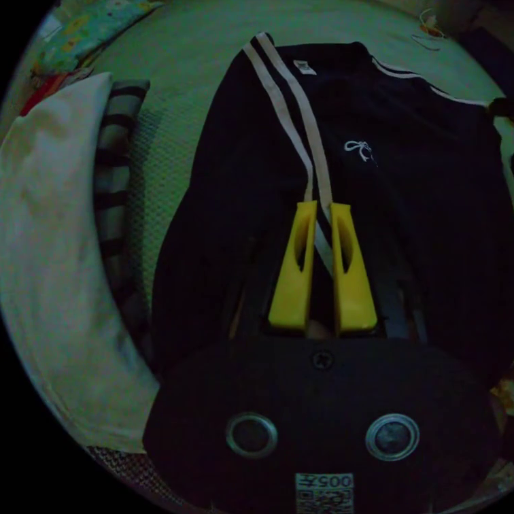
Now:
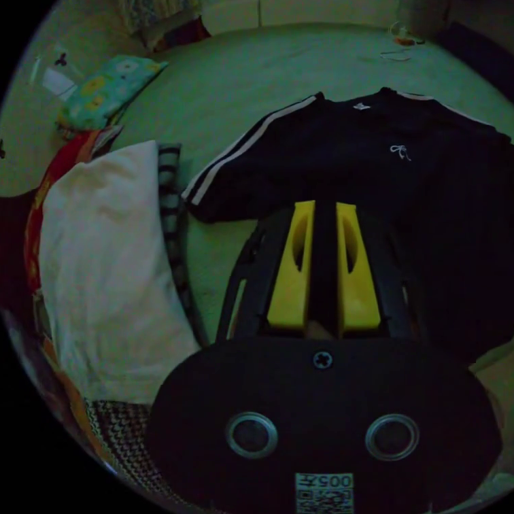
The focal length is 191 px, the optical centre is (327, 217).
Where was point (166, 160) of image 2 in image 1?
[119, 107]
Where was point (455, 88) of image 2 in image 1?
[481, 93]
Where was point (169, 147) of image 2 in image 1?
[131, 86]
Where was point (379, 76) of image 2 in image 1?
[413, 58]
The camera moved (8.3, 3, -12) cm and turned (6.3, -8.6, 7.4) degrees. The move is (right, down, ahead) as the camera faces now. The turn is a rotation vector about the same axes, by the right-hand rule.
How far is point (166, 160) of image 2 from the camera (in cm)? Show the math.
Same point in image 1: (119, 107)
Lens distortion: too large to triangulate
Depth by eye: about 26.7 cm
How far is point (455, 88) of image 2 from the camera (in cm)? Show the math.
Same point in image 1: (481, 93)
Lens distortion: too large to triangulate
Depth by eye: about 61.2 cm
